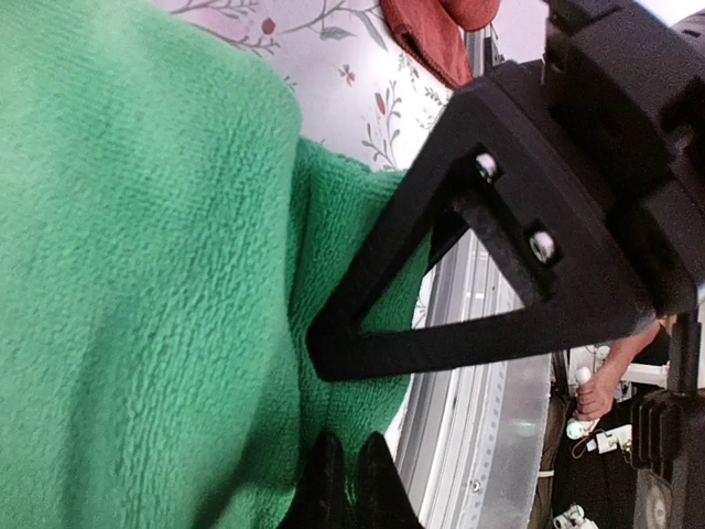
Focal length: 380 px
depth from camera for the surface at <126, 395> Approximately 52 millimetres.
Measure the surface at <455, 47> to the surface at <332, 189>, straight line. Approximately 230 millimetres.
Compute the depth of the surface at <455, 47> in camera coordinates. Approximately 250 millimetres.
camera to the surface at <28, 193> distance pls Approximately 44 millimetres.
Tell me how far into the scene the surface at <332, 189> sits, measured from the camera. Approximately 94 millimetres.
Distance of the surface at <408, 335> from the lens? Approximately 87 millimetres.
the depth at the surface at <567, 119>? Approximately 66 millimetres.
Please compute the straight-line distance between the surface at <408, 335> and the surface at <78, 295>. Approximately 69 millimetres.
